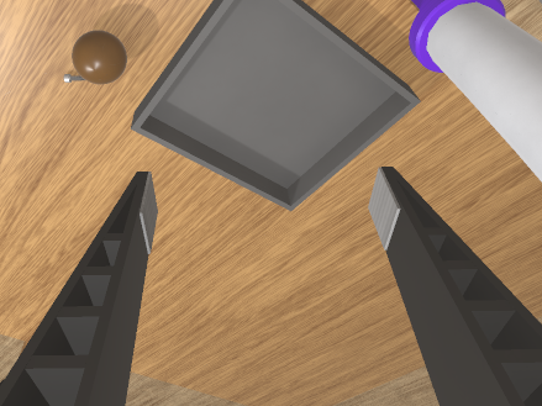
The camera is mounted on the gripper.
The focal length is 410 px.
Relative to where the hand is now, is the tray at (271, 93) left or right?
right

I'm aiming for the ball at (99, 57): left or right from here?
left

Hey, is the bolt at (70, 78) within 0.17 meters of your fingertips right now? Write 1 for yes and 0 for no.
0

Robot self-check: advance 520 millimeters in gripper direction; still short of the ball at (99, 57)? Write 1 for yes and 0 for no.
0

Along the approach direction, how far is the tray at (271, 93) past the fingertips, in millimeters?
326

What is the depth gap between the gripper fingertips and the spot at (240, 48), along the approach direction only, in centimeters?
32.3

